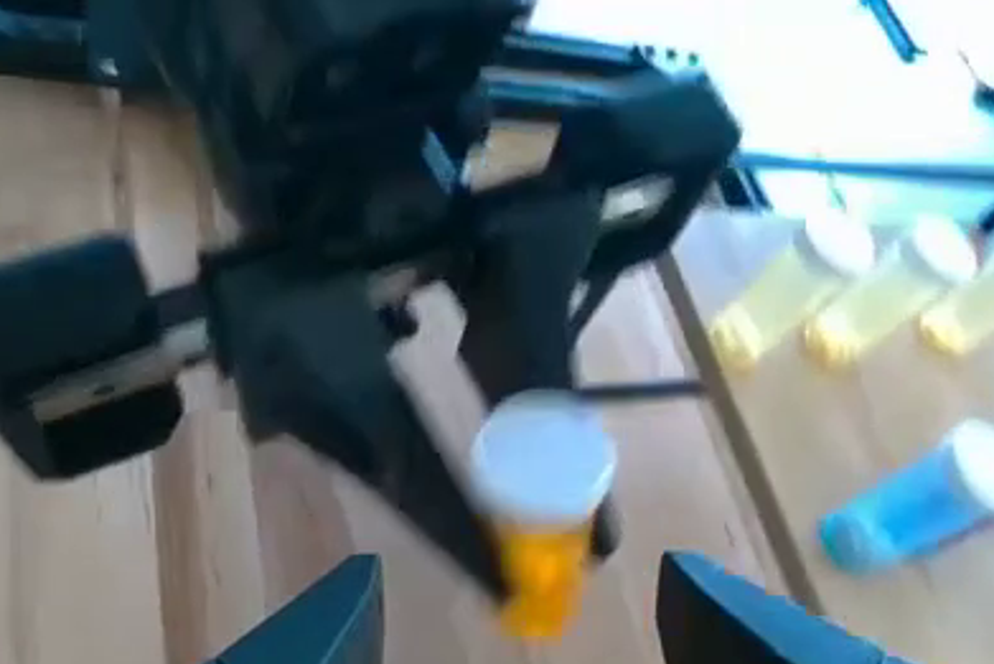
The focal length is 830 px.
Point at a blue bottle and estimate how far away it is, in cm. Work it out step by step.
Pixel: (944, 494)
Opposite edges: (905, 466), (943, 541)
Size in the image = sqrt((943 - 905)^2 + (541 - 466)^2) = 84 px
Physical size: about 2.6 cm
Distance from the camera = focal length * physical size / size in the image = 830 * 2.6 / 84 = 25.7 cm
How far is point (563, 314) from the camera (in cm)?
19.3
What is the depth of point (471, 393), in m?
0.46
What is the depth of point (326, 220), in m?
0.18
